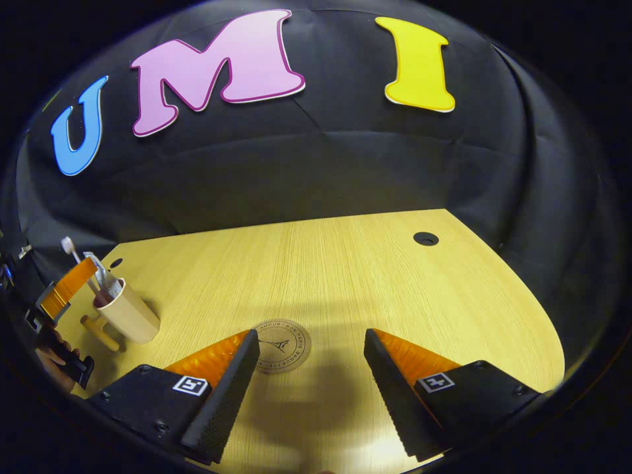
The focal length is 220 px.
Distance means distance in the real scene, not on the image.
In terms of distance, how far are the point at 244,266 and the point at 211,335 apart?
0.548 ft

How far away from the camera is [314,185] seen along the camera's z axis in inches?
17.19

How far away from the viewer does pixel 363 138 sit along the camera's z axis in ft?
1.20

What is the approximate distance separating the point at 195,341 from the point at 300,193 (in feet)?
1.24

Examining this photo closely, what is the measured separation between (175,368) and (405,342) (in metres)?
0.14

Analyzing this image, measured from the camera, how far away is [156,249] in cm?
46.5

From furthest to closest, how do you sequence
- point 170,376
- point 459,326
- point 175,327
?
point 175,327, point 459,326, point 170,376

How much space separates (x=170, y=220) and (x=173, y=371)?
1.738 feet

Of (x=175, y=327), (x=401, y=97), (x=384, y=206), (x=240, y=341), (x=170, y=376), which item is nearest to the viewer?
(x=170, y=376)

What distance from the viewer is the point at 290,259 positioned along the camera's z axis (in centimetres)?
38.1

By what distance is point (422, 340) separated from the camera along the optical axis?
201mm

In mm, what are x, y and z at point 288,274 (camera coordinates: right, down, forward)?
(-45, 70, 343)

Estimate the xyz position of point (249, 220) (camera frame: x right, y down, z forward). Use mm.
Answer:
(-163, -47, 498)

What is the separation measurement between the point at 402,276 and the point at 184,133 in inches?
19.17

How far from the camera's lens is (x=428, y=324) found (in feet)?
0.72

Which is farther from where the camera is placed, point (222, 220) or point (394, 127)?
point (222, 220)

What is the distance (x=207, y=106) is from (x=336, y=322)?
45.2cm

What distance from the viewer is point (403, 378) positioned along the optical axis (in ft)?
0.25

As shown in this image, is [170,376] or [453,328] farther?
[453,328]

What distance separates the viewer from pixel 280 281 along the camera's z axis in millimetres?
330

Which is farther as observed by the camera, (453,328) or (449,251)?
(449,251)

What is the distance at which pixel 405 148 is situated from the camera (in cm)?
37.9

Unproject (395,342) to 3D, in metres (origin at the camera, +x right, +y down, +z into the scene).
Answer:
(0.053, 0.078, 0.116)
